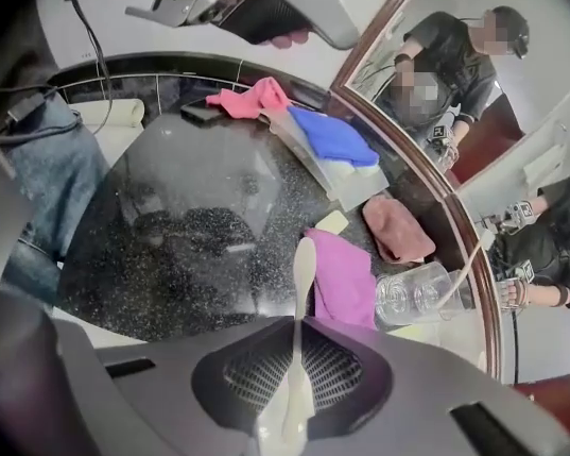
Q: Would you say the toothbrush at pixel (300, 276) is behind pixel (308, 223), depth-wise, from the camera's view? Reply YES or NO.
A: NO.
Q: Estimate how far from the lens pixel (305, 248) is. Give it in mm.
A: Its depth is about 107 millimeters.
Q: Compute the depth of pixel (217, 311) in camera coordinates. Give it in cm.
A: 14.4 centimeters or so.
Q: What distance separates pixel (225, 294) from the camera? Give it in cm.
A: I'd say 15.5 centimeters.
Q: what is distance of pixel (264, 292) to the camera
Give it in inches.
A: Its depth is about 6.6 inches.
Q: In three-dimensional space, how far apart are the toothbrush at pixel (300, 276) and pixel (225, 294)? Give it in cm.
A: Approximately 9.6 centimeters.
